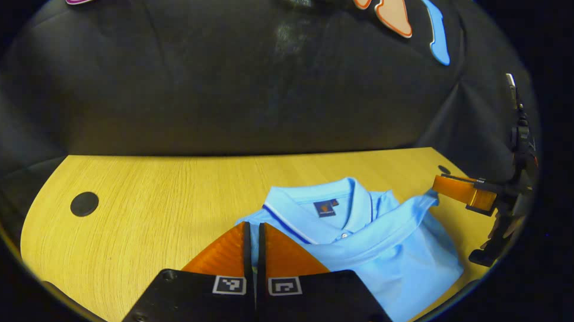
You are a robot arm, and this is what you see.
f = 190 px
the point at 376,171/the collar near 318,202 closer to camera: The collar near 318,202
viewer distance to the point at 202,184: 243 mm
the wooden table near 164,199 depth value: 201 mm
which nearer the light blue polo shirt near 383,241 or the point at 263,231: The point at 263,231
